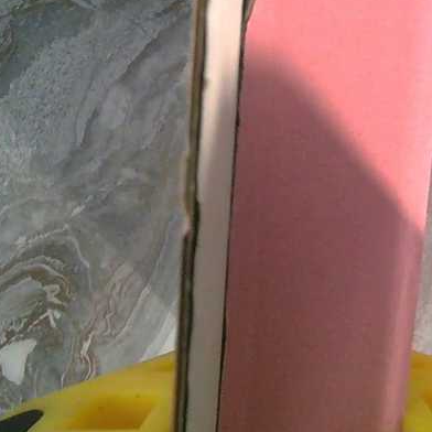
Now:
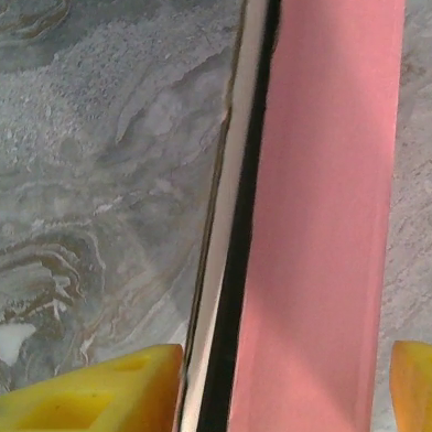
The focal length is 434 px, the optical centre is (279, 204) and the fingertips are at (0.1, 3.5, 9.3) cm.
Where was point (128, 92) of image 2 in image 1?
[80, 97]
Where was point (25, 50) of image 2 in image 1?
out of view
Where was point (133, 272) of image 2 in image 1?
[116, 264]
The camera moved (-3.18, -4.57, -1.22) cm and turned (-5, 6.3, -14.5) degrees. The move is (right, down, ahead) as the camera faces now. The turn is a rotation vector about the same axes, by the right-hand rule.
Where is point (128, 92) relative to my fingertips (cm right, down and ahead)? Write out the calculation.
Same point in image 1: (80, 97)
Lens distortion: small
With the camera's turn undone = (80, 97) rotated by (5, -6.3, 14.5) degrees = (54, -9)
Parallax in y = -9 - 92 = -101 px
Pixels from centre = -9 - 204 = -213 px
Depth = (focal length · move down - pixels from centre · move ahead) / parallax = (434 · (-4.57) - (-213) · (-1.22)) / (-101) = (-1983.38 - 259.86) / (-101) = -2243.24 / (-101) = 22.2 cm
Right of the camera = (x - centre x) · depth / focal length = (128 - 279) · 22.2 / 434 = -7.7 cm
Down from the camera = (y - centre y) · depth / focal length = (92 - 204) · 22.2 / 434 = -5.7 cm
Offset = (right, down, depth) - fingertips = (-7.7, -5.7, 22.2) - (0.1, 3.5, 9.3) = (-7.8, -9.2, 12.9) cm
Between the fingers? no
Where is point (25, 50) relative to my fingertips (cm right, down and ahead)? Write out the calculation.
Same point in image 1: out of view, so can't triangulate
Depth ≈ 22.4 cm
Right of the camera ≈ -13.3 cm
Down from the camera ≈ -8.1 cm
Offset = (right, down, depth) - fingertips = (-13.3, -8.1, 22.4) - (0.1, 3.5, 9.3) = (-13.4, -11.6, 13.1) cm
Between the fingers? no
